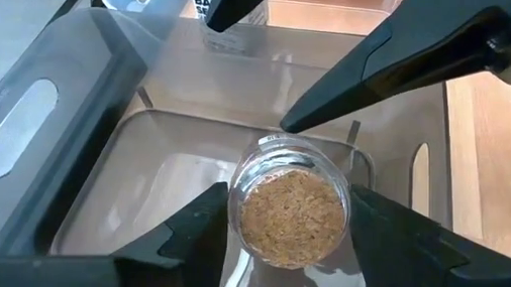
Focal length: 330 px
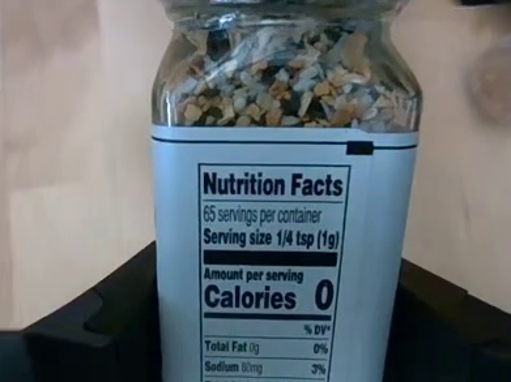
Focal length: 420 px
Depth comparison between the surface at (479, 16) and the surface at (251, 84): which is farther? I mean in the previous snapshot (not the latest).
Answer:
surface at (251, 84)
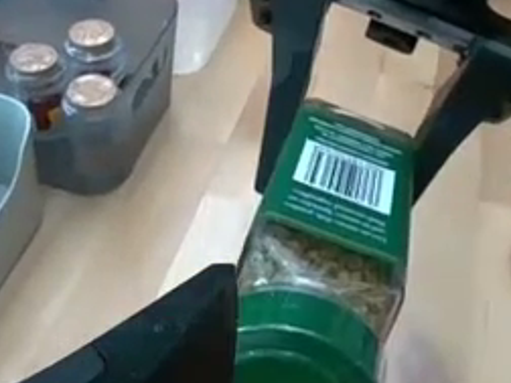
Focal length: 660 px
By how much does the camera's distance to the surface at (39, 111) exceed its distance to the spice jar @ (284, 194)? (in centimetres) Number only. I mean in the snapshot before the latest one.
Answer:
11.6
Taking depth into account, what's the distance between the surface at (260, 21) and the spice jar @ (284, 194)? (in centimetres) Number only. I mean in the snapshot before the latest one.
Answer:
2.6
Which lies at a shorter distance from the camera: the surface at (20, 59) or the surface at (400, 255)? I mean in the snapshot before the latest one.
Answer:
surface at (400, 255)
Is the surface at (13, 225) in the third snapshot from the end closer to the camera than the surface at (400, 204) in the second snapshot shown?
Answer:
no
